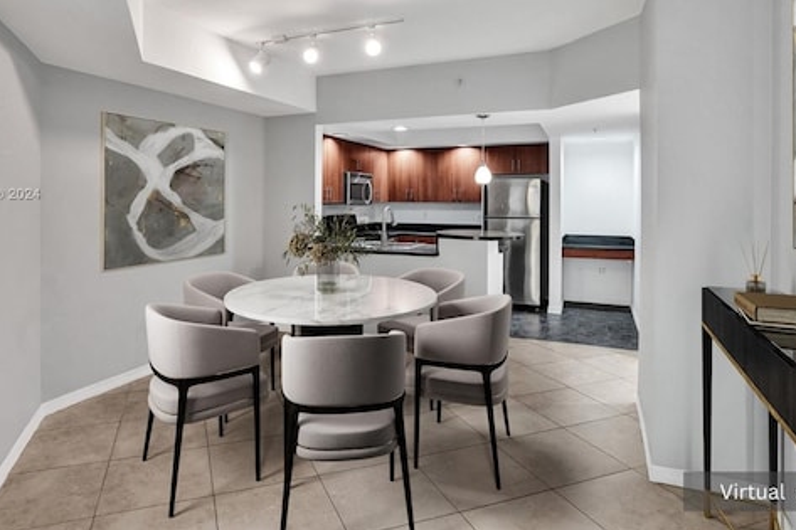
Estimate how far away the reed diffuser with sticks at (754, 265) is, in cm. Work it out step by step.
Edge pixels: (755, 243), (755, 292)
Real size ≈ 22.5 cm
Size in pixels = 292 − 243 = 49 px
Focal length ≈ 510 px
Depth = focal length × real size / size in pixels = 510 × 22.5 / 49 = 234.2 cm
